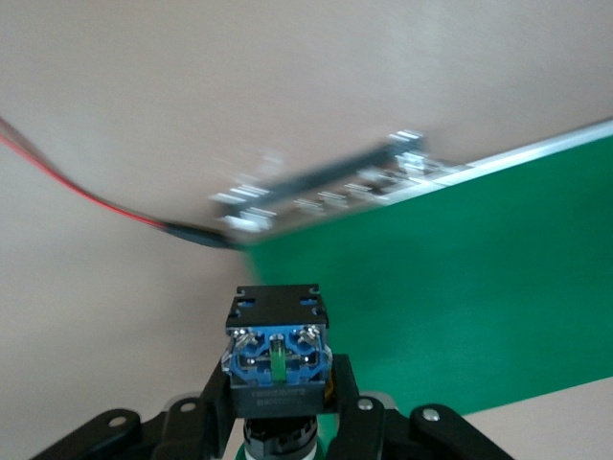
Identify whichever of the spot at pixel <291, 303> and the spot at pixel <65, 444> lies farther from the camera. spot at pixel <291, 303>
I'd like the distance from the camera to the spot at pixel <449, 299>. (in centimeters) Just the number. 21
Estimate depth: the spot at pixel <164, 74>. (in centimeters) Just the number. 24
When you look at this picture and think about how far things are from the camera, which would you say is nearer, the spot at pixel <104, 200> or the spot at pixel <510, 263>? spot at pixel <510, 263>
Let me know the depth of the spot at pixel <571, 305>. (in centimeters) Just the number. 21
